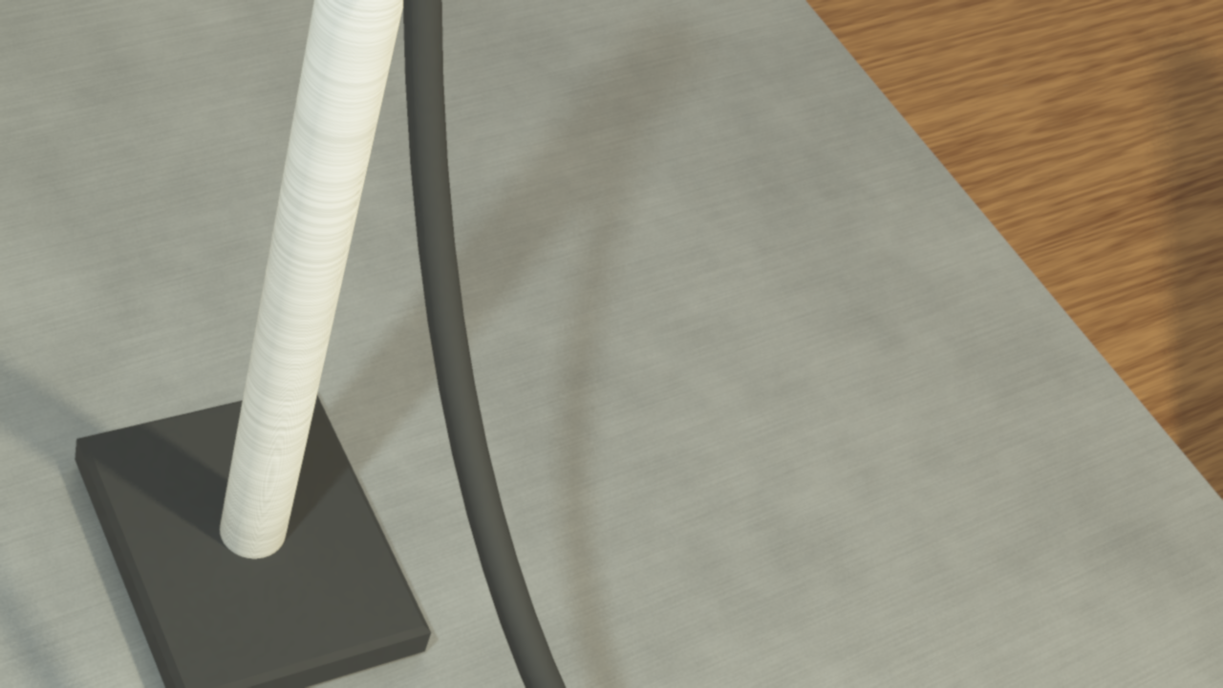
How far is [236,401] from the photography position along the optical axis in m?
0.664

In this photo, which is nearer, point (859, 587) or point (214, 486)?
point (214, 486)

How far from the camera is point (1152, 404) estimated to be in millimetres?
2112

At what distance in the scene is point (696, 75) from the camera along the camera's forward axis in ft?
2.744

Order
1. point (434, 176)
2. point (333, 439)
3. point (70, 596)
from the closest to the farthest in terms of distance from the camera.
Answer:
point (434, 176), point (70, 596), point (333, 439)

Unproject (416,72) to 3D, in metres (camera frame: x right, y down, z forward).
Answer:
(-0.042, -0.058, 0.445)

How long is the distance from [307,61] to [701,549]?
265 mm

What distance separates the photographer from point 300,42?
0.794m

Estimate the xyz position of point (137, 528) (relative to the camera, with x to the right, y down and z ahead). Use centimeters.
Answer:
(-14.2, 5.5, 62.4)

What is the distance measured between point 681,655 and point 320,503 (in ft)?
0.405

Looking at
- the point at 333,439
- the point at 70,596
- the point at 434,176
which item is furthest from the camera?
the point at 333,439

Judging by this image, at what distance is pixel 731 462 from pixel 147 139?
23.7 centimetres

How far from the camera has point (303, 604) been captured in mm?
621

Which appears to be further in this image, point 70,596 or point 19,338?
point 19,338

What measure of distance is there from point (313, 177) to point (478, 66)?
0.314 m

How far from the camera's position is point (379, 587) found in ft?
2.072

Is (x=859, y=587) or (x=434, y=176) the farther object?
(x=859, y=587)

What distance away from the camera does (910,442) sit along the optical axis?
74.0 cm

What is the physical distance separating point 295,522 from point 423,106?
0.225 metres

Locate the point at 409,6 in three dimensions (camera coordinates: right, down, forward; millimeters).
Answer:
(-43, -71, 440)

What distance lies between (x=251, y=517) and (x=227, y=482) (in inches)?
1.36

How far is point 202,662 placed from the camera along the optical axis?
1.972ft

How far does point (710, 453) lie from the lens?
28.16 inches
